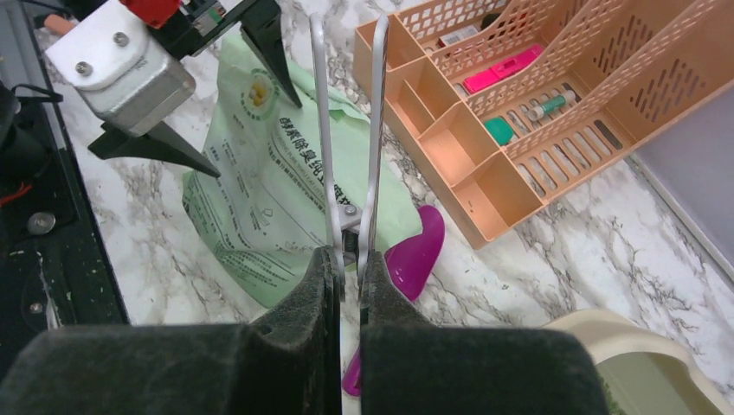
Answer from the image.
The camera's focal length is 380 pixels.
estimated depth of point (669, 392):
379 millimeters.
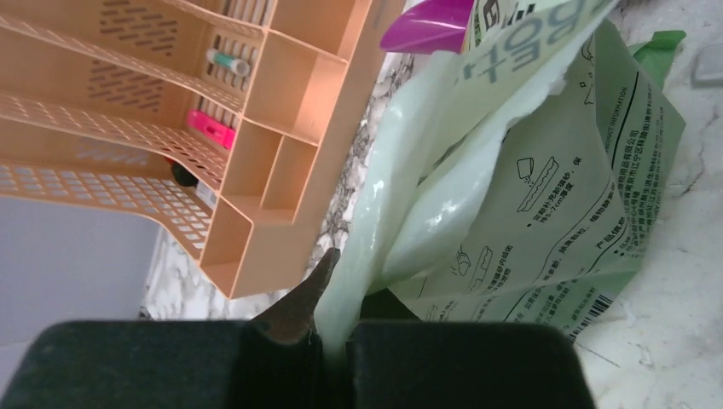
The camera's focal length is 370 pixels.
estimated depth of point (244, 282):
350 millimeters.
